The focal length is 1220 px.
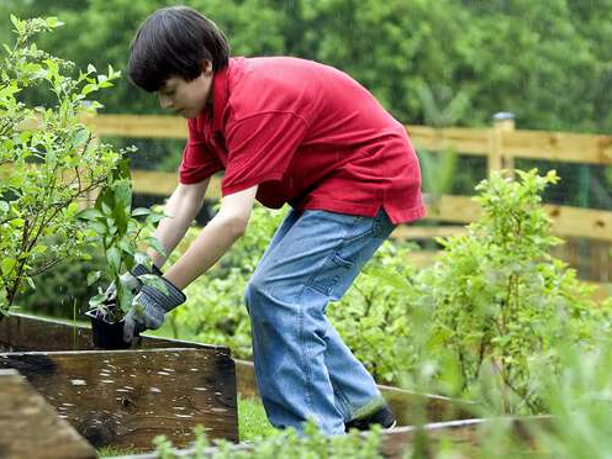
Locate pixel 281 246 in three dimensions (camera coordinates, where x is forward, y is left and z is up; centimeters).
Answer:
(364, 7, -5)

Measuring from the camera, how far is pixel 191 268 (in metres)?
3.45

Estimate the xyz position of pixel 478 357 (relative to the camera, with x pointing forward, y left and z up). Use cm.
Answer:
(516, -72, -54)

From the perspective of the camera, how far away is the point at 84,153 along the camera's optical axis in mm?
3843

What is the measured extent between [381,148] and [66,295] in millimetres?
5233

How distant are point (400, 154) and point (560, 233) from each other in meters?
5.98

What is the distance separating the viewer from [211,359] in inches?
148

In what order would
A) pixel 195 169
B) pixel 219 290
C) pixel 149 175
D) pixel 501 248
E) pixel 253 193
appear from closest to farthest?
pixel 253 193 → pixel 195 169 → pixel 501 248 → pixel 219 290 → pixel 149 175

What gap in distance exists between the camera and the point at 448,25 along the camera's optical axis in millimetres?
19991

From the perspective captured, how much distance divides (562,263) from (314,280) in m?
1.84

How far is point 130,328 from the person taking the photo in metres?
3.72

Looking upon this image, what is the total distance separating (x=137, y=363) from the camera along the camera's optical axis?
3578 mm

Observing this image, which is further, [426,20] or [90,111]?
[426,20]

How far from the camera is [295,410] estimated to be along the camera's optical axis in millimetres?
3530

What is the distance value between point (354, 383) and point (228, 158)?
0.86m

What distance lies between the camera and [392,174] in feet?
12.2

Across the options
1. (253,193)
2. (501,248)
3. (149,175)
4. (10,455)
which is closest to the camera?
(10,455)

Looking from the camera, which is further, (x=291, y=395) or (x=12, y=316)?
(x=12, y=316)

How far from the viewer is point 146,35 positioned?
11.4 ft

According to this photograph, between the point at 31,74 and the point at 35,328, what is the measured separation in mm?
1158

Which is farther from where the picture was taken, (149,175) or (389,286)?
(149,175)

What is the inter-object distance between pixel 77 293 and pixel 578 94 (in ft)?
50.1

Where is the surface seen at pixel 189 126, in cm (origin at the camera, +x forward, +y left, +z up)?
(394, 38, 33)
